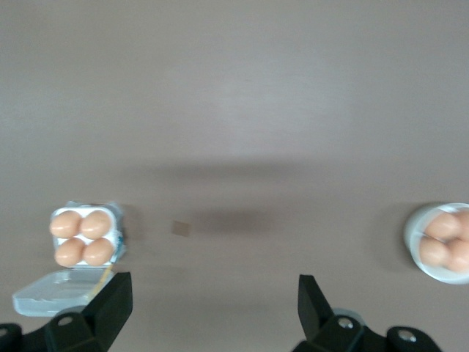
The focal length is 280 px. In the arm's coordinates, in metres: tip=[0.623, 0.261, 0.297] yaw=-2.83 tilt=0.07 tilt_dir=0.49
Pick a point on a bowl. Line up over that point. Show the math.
Bowl: at (440, 242)
Spot straight below the gripper: (240, 190)
Offset right in the picture ≈ 0.298 m
Offset up in the picture ≈ -0.073 m
Picture right, in the arm's axes = (cos(yaw), sin(yaw)) = (cos(-2.83), sin(-2.83)) = (-0.952, -0.307)
Picture up, in the arm's axes = (-sin(yaw), cos(yaw)) = (0.307, -0.952)
Move = offset right * picture right + offset up * picture up = 0.298 * (-0.952, -0.307) + (-0.073) * (0.307, -0.952) = (-0.306, -0.022) m
New position = tip + move = (0.623, 0.261) + (-0.306, -0.022) = (0.317, 0.239) m
Distance to move = sqrt((-0.306)^2 + (-0.022)^2) = 0.307 m
Already lined up (within 0.02 m)? 0.307 >= 0.02, so no
